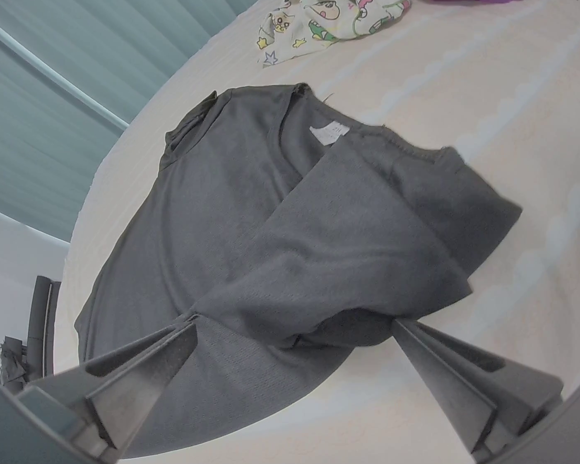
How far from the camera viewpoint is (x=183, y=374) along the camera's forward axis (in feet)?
0.504

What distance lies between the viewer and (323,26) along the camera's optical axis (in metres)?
0.206

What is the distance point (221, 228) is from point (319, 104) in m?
0.149

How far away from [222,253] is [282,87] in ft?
0.639

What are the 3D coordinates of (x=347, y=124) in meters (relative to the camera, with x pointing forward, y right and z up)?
(0.159, 0.047, 0.087)

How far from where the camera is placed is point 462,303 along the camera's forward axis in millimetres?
88

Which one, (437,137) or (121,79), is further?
(121,79)

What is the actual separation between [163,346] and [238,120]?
25.3 cm

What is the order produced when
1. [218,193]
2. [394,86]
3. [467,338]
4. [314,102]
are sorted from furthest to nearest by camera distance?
[218,193]
[314,102]
[394,86]
[467,338]

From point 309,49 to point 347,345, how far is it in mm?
340

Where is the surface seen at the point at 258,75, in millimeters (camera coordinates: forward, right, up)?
(286, -50, 245)

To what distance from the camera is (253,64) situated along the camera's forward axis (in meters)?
0.320

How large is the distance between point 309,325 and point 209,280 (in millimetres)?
105

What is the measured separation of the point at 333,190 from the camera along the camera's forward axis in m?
0.129

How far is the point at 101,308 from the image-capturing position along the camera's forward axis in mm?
290

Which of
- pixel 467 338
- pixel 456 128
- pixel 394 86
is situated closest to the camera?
pixel 467 338

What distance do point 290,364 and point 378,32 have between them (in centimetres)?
34.9

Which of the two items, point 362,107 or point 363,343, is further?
point 362,107

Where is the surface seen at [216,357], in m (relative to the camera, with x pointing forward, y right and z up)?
(0.144, -0.054, -0.094)

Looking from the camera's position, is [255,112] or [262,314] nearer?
[262,314]

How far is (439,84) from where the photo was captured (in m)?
0.132

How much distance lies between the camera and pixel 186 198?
0.799 feet

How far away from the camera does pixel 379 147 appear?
0.135 metres
